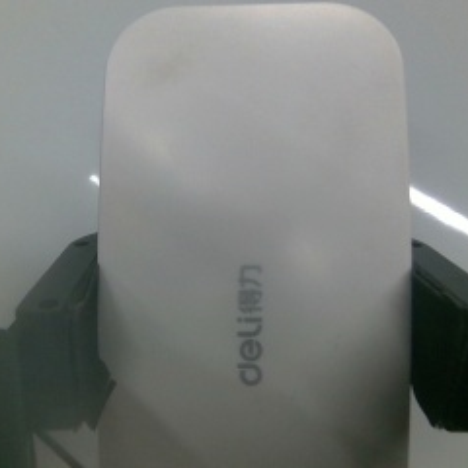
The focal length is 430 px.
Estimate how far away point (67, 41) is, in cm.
16.5
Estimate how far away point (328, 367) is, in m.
0.07
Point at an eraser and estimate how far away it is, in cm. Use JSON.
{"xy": [254, 244], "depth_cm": 7.4}
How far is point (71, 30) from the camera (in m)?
0.17
